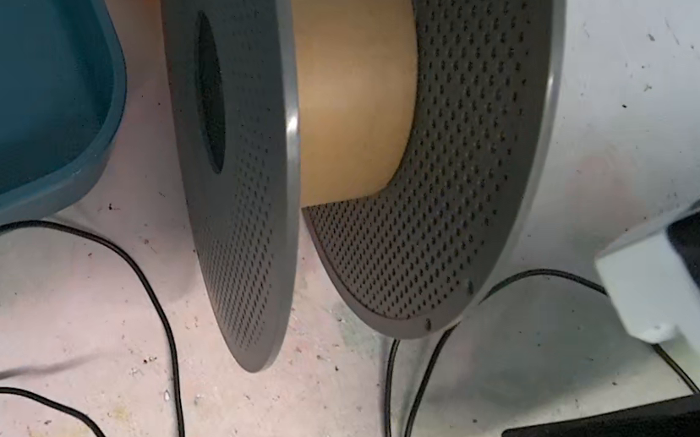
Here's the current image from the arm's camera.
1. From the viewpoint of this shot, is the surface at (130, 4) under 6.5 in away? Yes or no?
No.
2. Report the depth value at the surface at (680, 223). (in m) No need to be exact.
0.19 m.
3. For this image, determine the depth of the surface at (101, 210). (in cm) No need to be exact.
29 cm.
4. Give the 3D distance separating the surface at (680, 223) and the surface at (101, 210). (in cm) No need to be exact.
24 cm.
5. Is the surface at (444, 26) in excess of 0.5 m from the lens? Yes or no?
No.
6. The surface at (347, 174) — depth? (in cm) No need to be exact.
21 cm.
